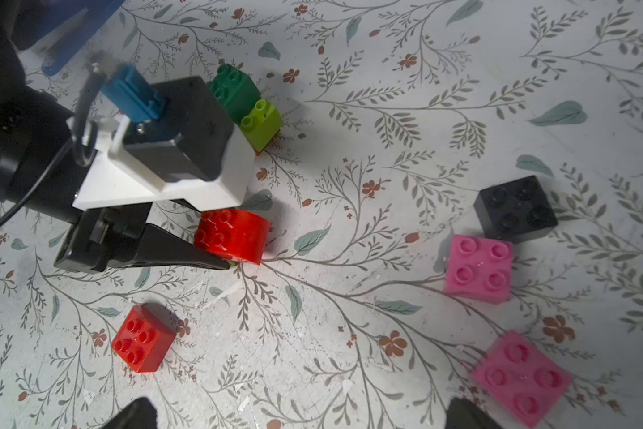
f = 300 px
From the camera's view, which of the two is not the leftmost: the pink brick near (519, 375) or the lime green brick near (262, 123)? the pink brick
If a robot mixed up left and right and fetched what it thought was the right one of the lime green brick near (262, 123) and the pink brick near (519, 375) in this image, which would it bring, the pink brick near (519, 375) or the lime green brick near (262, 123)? the lime green brick
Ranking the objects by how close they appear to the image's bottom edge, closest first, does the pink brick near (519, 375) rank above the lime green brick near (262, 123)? yes
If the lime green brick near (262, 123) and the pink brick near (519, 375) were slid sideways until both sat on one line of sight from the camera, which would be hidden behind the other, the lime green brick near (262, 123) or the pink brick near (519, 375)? the lime green brick
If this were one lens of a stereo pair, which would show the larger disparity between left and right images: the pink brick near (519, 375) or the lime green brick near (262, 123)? the pink brick
